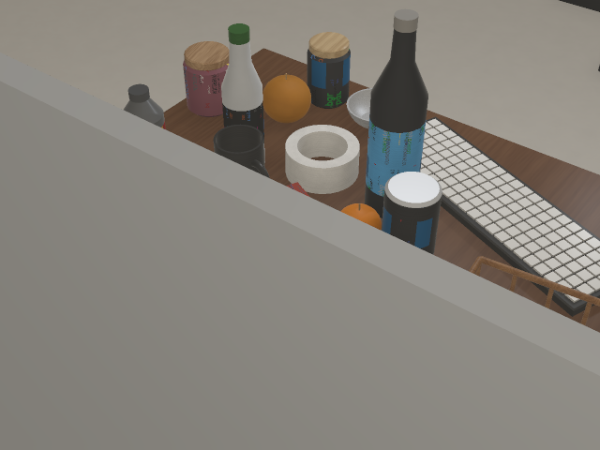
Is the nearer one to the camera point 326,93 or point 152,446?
point 152,446

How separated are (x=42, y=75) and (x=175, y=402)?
220 millimetres

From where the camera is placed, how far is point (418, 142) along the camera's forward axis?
1.18 m

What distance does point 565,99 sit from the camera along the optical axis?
103.88 inches

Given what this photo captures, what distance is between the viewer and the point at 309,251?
1.260 ft

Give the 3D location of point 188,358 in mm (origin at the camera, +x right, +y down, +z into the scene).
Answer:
(-65, 79, 511)

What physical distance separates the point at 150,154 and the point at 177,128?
1020mm

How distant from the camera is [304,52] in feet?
9.38

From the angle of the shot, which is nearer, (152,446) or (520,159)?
(152,446)

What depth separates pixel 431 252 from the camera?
46.27 inches

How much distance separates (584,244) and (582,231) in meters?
0.03

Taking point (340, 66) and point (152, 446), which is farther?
point (340, 66)

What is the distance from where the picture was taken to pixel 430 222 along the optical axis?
113.0 centimetres

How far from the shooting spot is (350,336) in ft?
1.31

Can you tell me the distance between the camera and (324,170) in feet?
4.16

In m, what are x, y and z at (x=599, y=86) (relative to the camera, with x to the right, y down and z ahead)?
(0.918, -0.424, 2.694)

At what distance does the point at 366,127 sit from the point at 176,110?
0.32 meters
